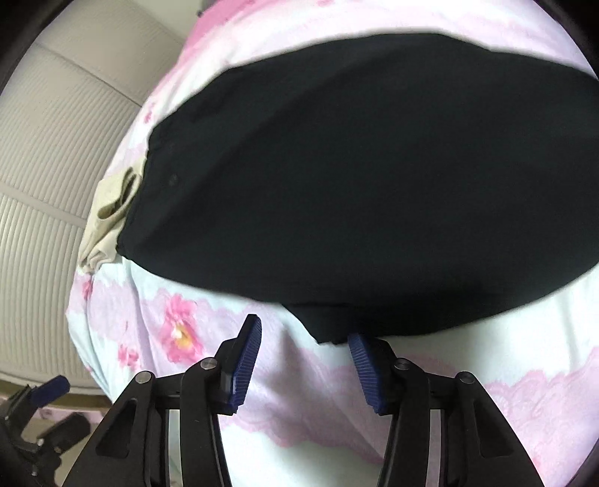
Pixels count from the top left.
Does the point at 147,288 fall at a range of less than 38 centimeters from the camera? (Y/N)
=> Y.
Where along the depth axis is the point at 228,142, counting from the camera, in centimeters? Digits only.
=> 19.3
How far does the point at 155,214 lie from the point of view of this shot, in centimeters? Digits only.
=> 23.2
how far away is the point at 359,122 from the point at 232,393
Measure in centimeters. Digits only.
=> 16.6
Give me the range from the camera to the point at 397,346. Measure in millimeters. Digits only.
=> 112
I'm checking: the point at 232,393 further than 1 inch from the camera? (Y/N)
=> Y.
